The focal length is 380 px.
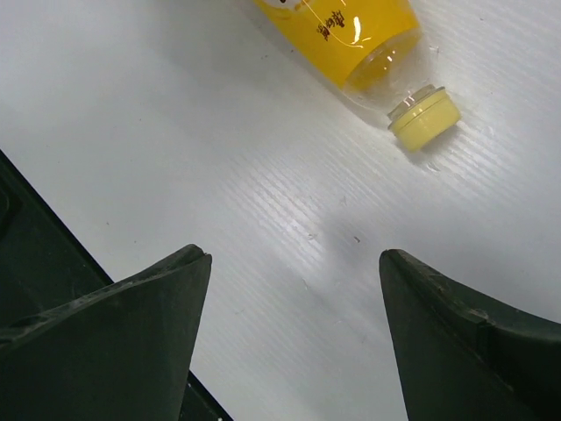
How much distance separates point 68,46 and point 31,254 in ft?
0.557

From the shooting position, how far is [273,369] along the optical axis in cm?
23.4

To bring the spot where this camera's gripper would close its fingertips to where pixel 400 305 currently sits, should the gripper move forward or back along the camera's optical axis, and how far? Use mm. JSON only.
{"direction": "back", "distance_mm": 27}

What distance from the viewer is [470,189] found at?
0.189 m

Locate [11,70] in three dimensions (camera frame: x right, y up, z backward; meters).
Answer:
(-0.227, 0.119, -0.329)

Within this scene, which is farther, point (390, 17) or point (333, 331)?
point (333, 331)

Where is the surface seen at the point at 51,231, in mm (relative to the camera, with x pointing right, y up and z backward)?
(-183, -17, -311)

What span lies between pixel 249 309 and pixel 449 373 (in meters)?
0.169

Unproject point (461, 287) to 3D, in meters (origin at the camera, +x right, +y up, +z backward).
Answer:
(0.049, -0.021, -0.100)

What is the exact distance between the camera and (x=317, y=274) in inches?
8.74

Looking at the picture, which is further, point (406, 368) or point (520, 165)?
point (520, 165)

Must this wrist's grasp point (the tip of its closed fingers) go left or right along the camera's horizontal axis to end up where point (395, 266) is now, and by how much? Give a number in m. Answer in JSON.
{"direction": "right", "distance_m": 0.034}

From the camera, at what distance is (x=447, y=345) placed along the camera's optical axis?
0.277 feet

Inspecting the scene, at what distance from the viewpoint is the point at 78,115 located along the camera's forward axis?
29.8cm

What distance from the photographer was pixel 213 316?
0.251m

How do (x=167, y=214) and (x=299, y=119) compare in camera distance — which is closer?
(x=299, y=119)

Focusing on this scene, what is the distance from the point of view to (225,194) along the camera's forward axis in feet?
0.808

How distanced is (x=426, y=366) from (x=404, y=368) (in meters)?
0.021

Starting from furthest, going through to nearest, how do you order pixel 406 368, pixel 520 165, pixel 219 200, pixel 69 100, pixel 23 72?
1. pixel 23 72
2. pixel 69 100
3. pixel 219 200
4. pixel 520 165
5. pixel 406 368

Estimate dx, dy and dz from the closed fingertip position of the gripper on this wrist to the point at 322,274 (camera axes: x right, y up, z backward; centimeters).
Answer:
(1.9, -2.0, -7.2)

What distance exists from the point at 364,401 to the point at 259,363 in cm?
6.7

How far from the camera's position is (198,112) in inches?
9.99

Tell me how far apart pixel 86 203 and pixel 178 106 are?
0.108 m

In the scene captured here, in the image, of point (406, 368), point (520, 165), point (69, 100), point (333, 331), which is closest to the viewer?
point (406, 368)

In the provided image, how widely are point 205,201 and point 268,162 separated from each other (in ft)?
0.169

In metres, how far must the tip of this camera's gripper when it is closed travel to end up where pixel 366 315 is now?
0.086

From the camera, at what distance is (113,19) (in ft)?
0.929
